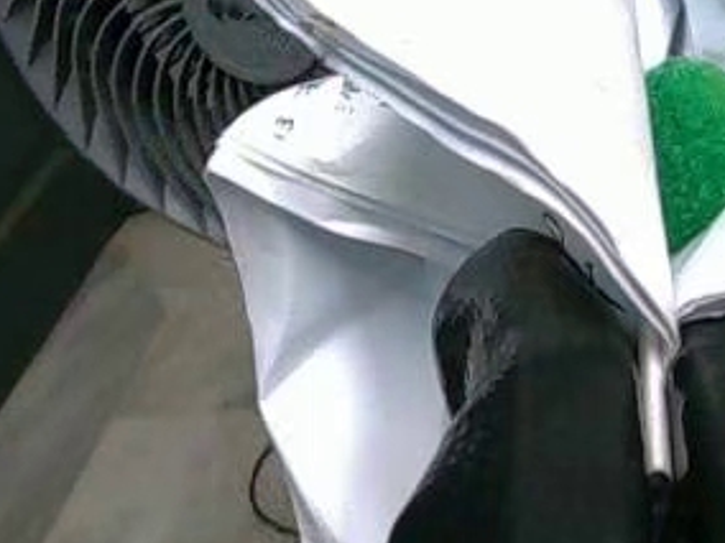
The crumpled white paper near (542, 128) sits 8.3 centimetres from the camera.
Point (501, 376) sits 6.8 centimetres from the camera.
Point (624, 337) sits 7.4 centimetres from the camera.
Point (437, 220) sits 11.5 centimetres from the camera.
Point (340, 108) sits 12.0 centimetres from the camera.
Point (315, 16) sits 9.1 centimetres from the camera.
